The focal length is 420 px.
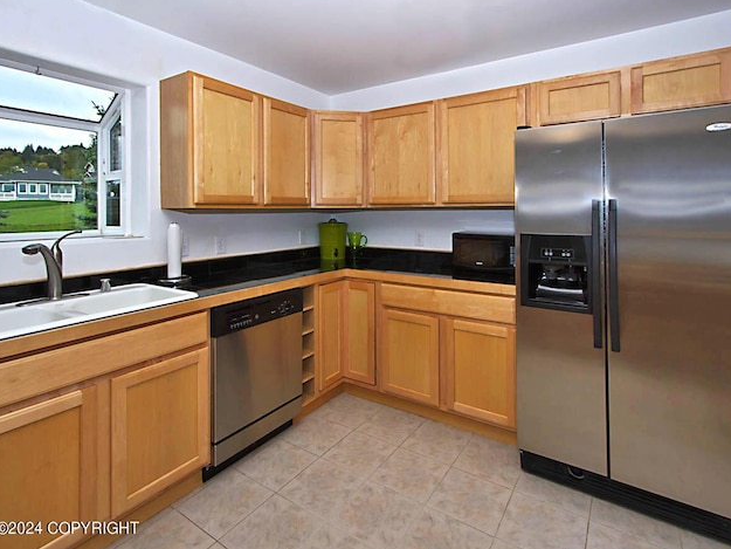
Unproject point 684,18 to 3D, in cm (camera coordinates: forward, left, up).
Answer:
(228, -175, 140)

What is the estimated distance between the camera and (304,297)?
279cm

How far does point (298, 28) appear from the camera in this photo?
2392 mm

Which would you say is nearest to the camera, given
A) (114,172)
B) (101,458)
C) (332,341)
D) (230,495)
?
(101,458)

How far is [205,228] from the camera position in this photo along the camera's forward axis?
8.98ft

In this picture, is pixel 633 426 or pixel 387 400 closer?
pixel 633 426

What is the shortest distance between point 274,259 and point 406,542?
7.00 ft

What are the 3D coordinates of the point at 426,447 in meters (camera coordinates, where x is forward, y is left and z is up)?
(2.47, -0.36, -1.03)

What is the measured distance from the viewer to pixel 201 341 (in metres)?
2.03

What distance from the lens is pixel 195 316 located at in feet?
6.54

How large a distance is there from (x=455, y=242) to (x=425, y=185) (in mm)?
448

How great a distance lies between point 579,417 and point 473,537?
758 mm

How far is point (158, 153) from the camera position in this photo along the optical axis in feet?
7.92

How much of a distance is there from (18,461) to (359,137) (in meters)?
2.64

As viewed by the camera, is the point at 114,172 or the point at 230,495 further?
the point at 114,172

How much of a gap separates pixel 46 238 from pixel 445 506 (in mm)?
2345

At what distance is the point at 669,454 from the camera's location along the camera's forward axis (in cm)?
180

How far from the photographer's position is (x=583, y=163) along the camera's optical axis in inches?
76.1

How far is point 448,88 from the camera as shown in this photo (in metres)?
3.10

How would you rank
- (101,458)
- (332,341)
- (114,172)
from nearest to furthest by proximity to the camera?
1. (101,458)
2. (114,172)
3. (332,341)

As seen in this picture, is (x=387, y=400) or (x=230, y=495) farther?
(x=387, y=400)

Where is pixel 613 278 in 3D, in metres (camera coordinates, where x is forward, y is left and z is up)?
(1.89, -1.13, -0.02)

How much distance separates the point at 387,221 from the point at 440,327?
3.93 feet
